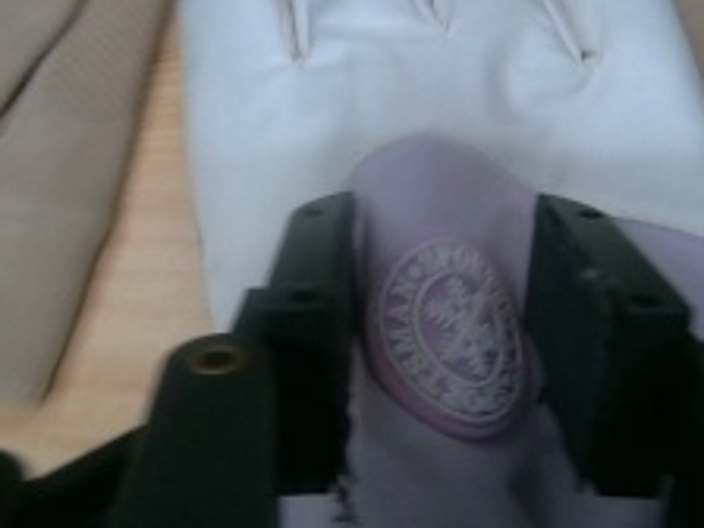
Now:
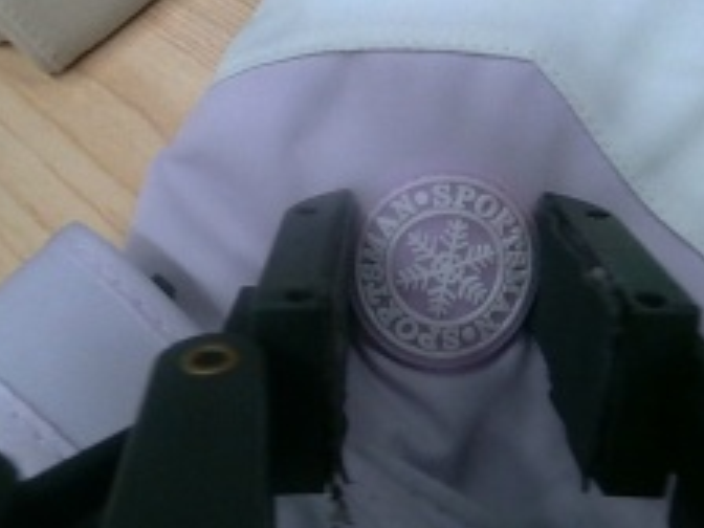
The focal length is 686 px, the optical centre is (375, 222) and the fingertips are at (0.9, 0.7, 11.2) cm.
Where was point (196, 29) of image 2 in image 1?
[136, 289]
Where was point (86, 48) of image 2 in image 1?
[54, 363]
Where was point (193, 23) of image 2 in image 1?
[130, 286]
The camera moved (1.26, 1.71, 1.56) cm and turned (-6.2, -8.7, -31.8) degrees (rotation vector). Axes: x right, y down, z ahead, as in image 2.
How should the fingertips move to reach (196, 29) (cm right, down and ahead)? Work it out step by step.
Same point in image 1: (136, 289)
Lens distortion: small
With the camera's turn undone = (136, 289) rotated by (6.2, 8.7, 31.8) degrees = (262, 114)
Parallax in y = 114 - 29 = 85 px
Pixels from centre = 114 - 222 = -108 px
Depth = (focal length * move down - pixels from centre * move ahead) / parallax = (686 * 1.71 - (-108) * 1.56) / 85 = (1173.06 - (-168.48)) / 85 = 1341.54 / 85 = 15.8 cm
Right of the camera = (x - centre x) * depth / focal length = (196 - 375) * 15.8 / 686 = -4.1 cm
Down from the camera = (y - centre y) * depth / focal length = (29 - 222) * 15.8 / 686 = -4.4 cm
Offset = (right, down, depth) - fingertips = (-4.1, -4.4, 15.8) - (0.9, 0.7, 11.2) = (-5.0, -5.1, 4.6) cm
Between the fingers? no
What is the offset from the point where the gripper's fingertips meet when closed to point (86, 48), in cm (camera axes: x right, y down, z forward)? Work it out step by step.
Same point in image 1: (54, 363)
Lens distortion: small
With the camera's turn undone = (54, 363) rotated by (6.2, 8.7, 31.8) degrees = (165, 134)
Parallax in y = 134 - 48 = 86 px
Pixels from centre = 134 - 222 = -88 px
Depth = (focal length * move down - pixels from centre * move ahead) / parallax = (686 * 1.71 - (-88) * 1.56) / 86 = (1173.06 - (-137.28)) / 86 = 1310.34 / 86 = 15.2 cm
Right of the camera = (x - centre x) * depth / focal length = (86 - 375) * 15.2 / 686 = -6.4 cm
Down from the camera = (y - centre y) * depth / focal length = (48 - 222) * 15.2 / 686 = -3.9 cm
Offset = (right, down, depth) - fingertips = (-6.4, -3.9, 15.2) - (0.9, 0.7, 11.2) = (-7.3, -4.6, 4.0) cm
Between the fingers? no
